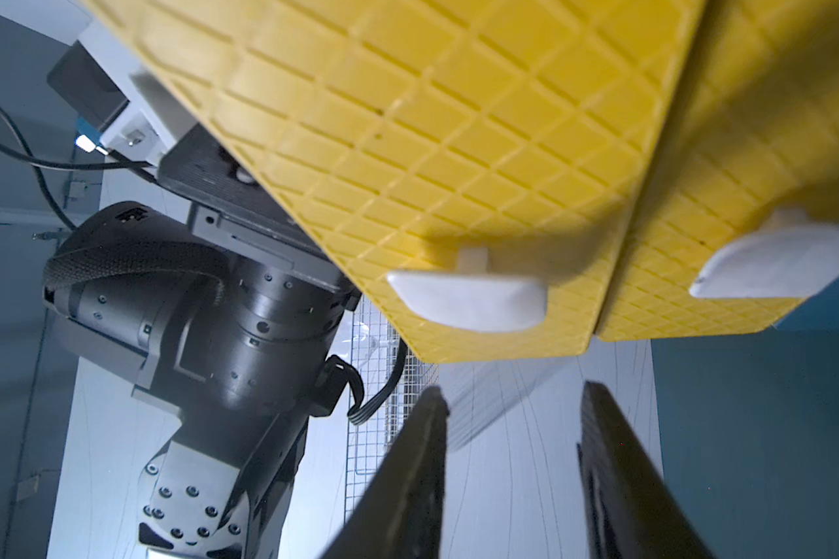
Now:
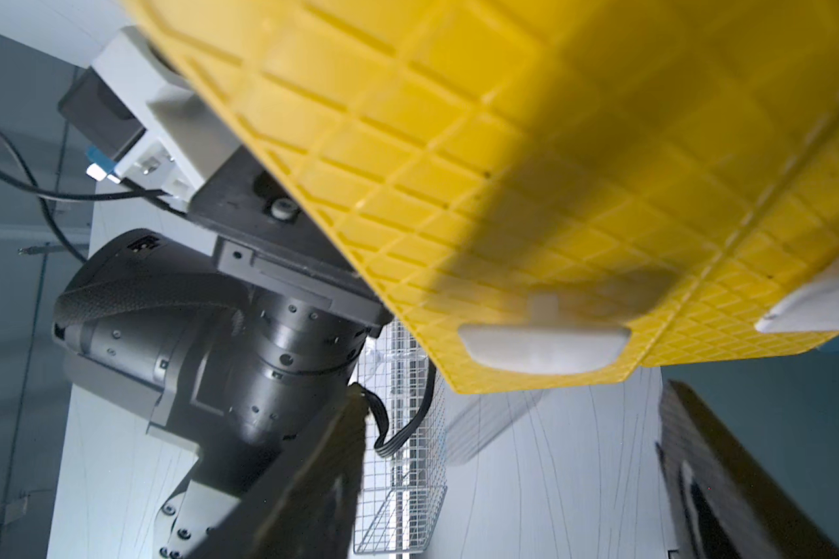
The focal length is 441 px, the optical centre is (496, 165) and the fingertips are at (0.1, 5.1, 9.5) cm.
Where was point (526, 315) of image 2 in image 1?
[456, 268]
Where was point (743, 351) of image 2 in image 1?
[700, 327]
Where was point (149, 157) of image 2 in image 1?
[133, 129]
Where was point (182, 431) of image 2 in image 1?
[165, 395]
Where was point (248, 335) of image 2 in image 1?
[229, 304]
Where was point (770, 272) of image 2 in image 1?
[700, 238]
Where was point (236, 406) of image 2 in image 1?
[217, 372]
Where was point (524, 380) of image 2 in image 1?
[472, 341]
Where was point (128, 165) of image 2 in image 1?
[113, 135]
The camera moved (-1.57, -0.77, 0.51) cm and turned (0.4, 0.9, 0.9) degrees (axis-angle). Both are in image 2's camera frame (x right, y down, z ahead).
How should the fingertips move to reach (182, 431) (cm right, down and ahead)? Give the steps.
Match in image 1: (165, 395)
Lens distortion: small
With the camera's turn undone = (165, 395) rotated by (-0.4, -0.9, -0.9) degrees = (157, 407)
Parallax in x = 157 − 182 = -25 px
Pixels from centre = 157 − 496 = -339 px
Depth = (focal length × move right − pixels from centre × move ahead) / parallax = (441 × (-1.57) − (-339) × 0.51) / (-25) = (-692.37 − (-172.89)) / (-25) = -519.48 / (-25) = 20.8 cm
Right of the camera ≈ -14.9 cm
Down from the camera ≈ 11.8 cm
From the fingertips = (right, down, depth) − fingertips = (-14.9, 11.8, 20.8) − (0.1, 5.1, 9.5) = (-15.0, 6.7, 11.3) cm
Between the fingers? no
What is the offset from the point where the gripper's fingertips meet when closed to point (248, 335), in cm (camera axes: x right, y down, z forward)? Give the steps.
Match in image 1: (229, 304)
Lens distortion: small
With the camera's turn undone = (229, 304) rotated by (-0.4, -0.9, -0.9) degrees = (221, 313)
Parallax in x = 221 − 248 = -27 px
Pixels from centre = 221 − 496 = -275 px
Depth = (focal length × move right − pixels from centre × move ahead) / parallax = (441 × (-1.57) − (-275) × 0.51) / (-27) = (-692.37 − (-140.25)) / (-27) = -552.12 / (-27) = 20.4 cm
Right of the camera ≈ -11.5 cm
Down from the camera ≈ 7.4 cm
From the fingertips = (right, down, depth) − fingertips = (-11.5, 7.4, 20.4) − (0.1, 5.1, 9.5) = (-11.6, 2.3, 10.9) cm
Between the fingers? no
